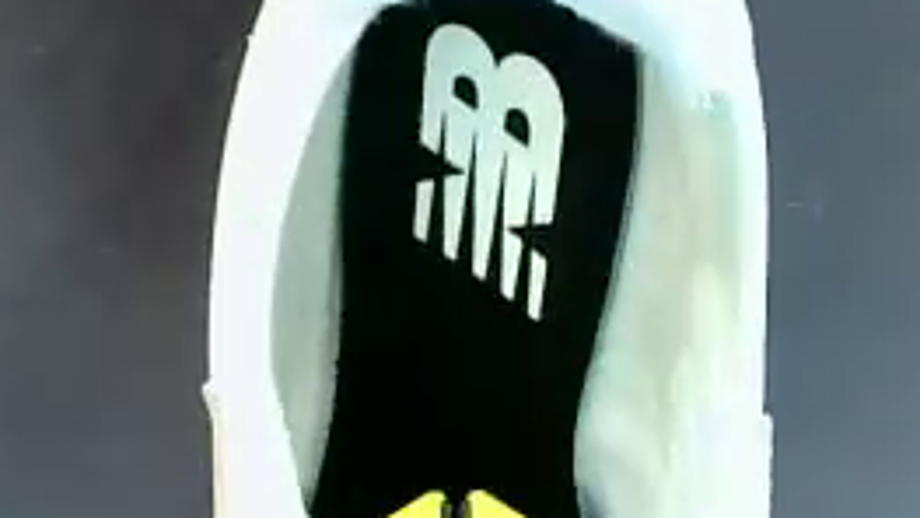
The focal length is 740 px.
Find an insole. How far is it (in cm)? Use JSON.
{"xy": [491, 103], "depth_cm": 14.1}
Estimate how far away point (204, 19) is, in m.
0.181
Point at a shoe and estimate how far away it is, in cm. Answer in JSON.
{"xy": [491, 274], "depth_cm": 14.6}
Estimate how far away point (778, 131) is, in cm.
18.1
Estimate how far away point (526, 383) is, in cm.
14.7
